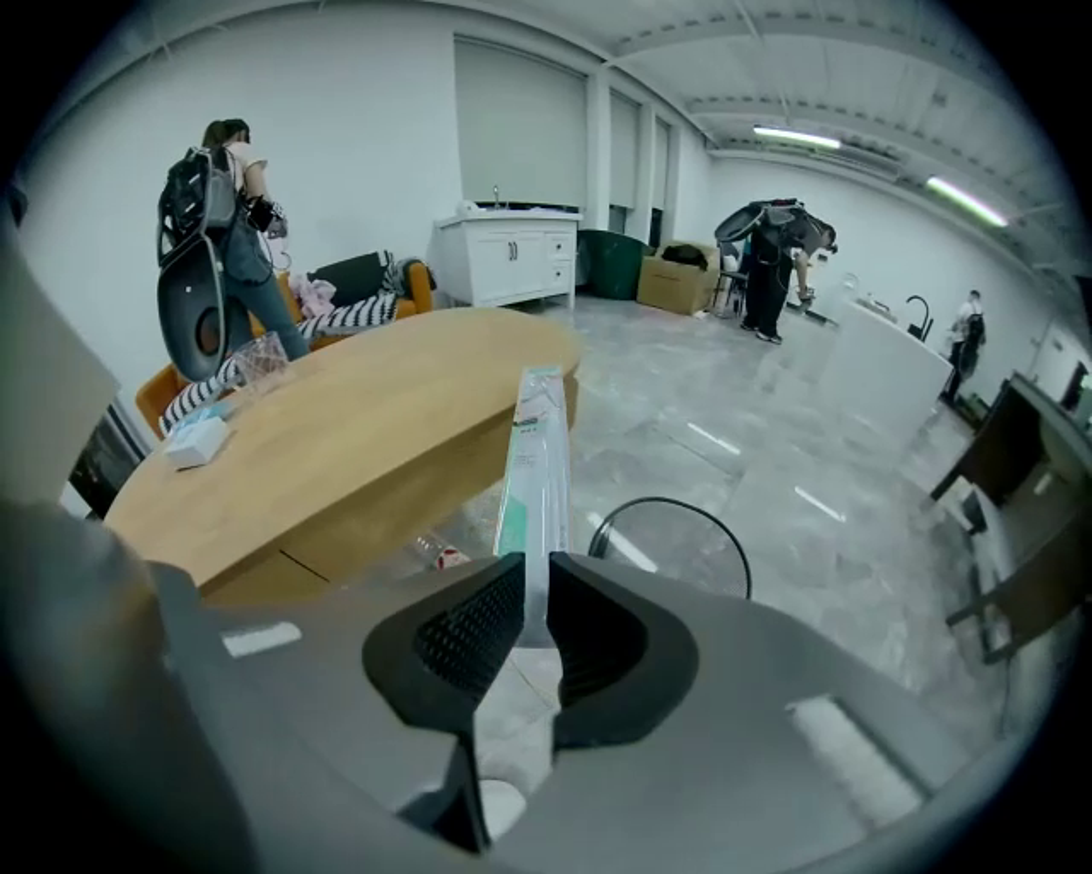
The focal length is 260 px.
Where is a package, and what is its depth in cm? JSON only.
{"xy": [534, 453], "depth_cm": 14.9}
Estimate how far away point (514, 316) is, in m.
0.508
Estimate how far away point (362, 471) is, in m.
0.195
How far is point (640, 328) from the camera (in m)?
1.743
